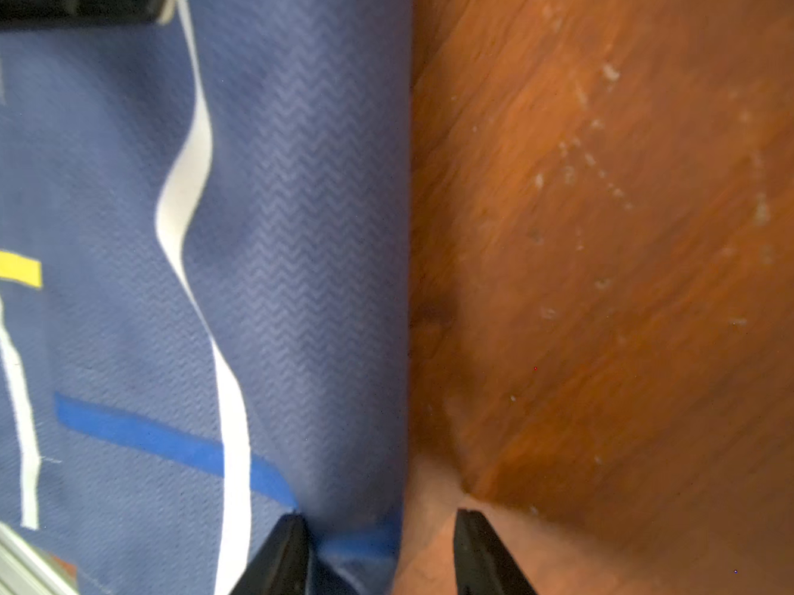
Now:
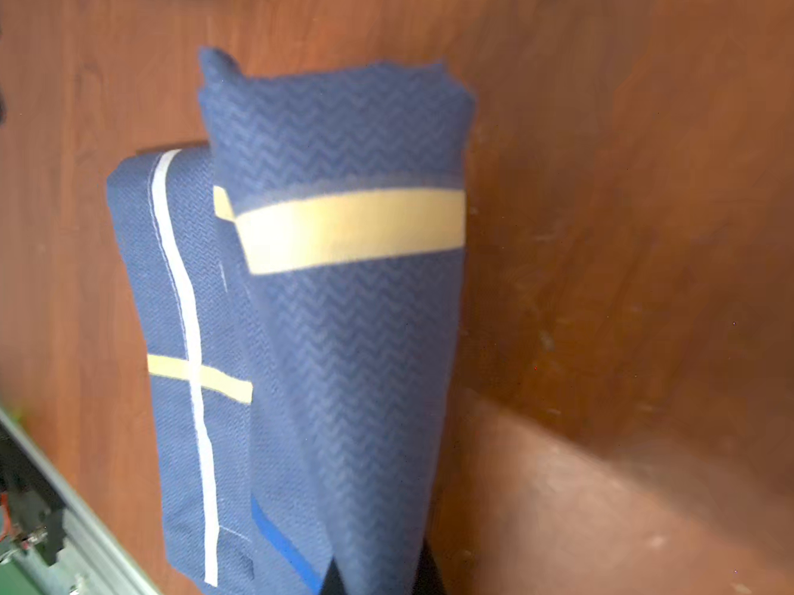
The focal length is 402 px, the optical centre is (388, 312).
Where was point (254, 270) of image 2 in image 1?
moved
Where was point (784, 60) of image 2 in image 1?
out of view
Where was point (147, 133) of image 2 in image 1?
out of view
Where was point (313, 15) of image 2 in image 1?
out of view
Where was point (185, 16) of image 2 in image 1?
out of view
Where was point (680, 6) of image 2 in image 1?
out of view
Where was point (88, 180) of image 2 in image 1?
out of view
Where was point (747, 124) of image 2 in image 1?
out of view
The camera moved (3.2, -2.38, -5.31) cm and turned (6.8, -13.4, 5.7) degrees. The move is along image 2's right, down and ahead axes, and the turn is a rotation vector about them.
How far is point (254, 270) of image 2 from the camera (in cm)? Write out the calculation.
Same point in image 1: it moved, so can't triangulate
Depth by eye ≈ 6.4 cm
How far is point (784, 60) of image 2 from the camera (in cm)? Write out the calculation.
Same point in image 1: out of view, so can't triangulate
Depth by eye ≈ 7.6 cm
